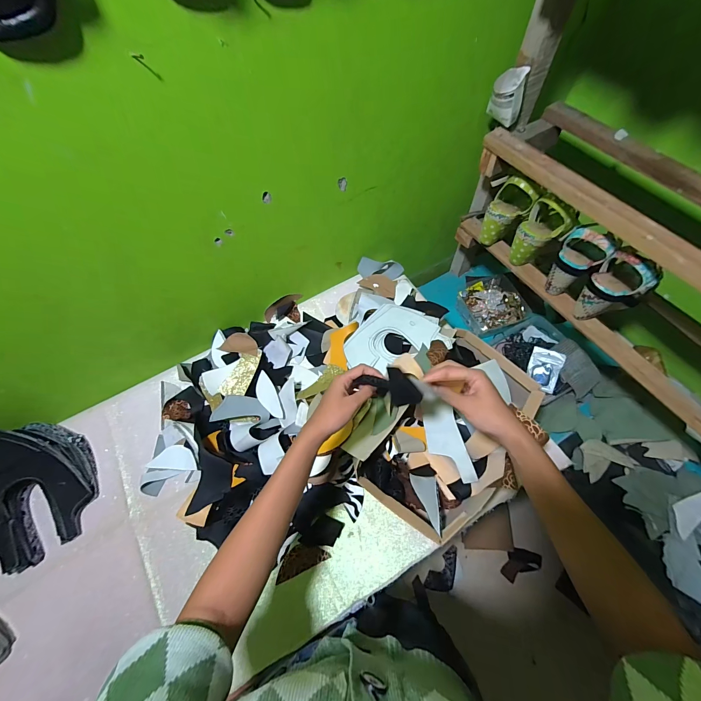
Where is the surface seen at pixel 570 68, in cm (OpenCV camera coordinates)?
(49.3, -63.2, 70.4)

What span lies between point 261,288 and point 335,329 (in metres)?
0.195

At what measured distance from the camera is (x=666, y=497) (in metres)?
0.669

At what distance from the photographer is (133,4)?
316 millimetres

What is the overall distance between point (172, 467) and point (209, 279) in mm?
393

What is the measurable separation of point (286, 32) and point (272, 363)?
1.826ft

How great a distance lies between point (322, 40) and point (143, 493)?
80.6 cm

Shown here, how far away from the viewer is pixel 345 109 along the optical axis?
0.517m

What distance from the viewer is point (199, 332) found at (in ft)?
2.421

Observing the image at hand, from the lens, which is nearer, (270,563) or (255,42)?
(270,563)

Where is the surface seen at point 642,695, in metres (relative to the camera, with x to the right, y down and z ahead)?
(0.232, 0.275, 0.245)

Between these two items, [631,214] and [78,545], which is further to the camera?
[78,545]

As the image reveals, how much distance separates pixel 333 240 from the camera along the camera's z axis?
727mm

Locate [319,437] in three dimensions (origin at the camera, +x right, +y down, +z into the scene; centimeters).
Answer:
(-4.1, 11.5, 41.0)

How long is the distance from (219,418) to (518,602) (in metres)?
1.228

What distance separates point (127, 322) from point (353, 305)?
1.602 ft

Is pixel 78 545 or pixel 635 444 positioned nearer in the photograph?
pixel 78 545

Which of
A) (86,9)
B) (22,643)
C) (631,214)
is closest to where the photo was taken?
(86,9)

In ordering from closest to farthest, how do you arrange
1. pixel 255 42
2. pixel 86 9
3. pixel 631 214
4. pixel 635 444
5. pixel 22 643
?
pixel 86 9
pixel 255 42
pixel 631 214
pixel 22 643
pixel 635 444

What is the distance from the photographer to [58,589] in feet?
1.828

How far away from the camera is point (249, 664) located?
19.19 inches

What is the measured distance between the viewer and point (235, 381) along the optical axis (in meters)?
0.670

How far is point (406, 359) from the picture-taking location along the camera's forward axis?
1.747ft
